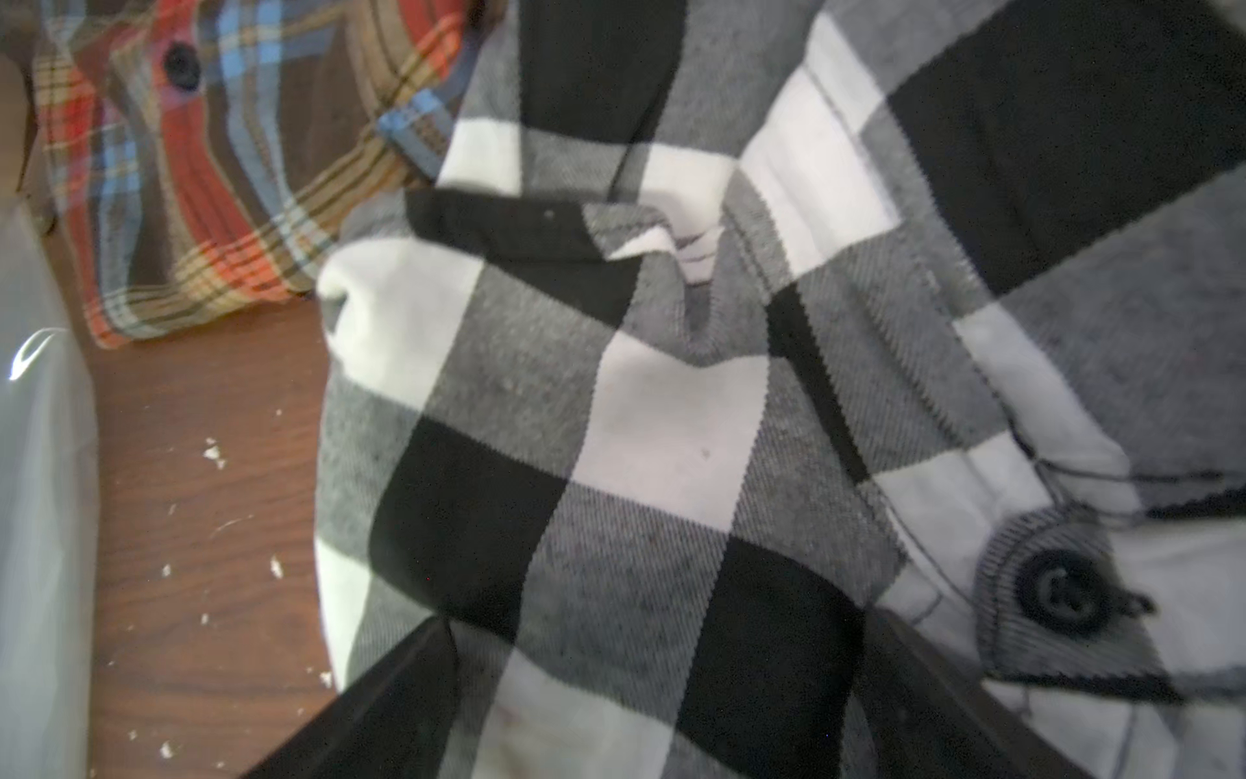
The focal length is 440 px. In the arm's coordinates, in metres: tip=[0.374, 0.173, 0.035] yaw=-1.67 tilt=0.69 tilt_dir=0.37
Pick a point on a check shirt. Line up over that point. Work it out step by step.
Check shirt: pixel (673, 417)
Where the gripper would land: (642, 641)
Offset right in the image ≈ 0.006 m
Offset up in the image ≈ 0.046 m
Image right, in the arm's axes = (cos(yaw), sin(yaw)) = (cos(-1.67), sin(-1.67)) = (-0.099, -0.995)
Image up, in the arm's axes = (-sin(yaw), cos(yaw)) = (0.995, -0.099)
Move = offset right × image right + offset up × image up = 0.006 × (-0.099, -0.995) + 0.046 × (0.995, -0.099) = (0.045, -0.011) m
Goal = tip + move = (0.374, 0.173) + (0.045, -0.011) = (0.419, 0.162) m
Length of the move = √(0.045² + (-0.011)²) = 0.046 m
Lined up before the move (within 0.02 m)? 0.046 ≥ 0.02, so no
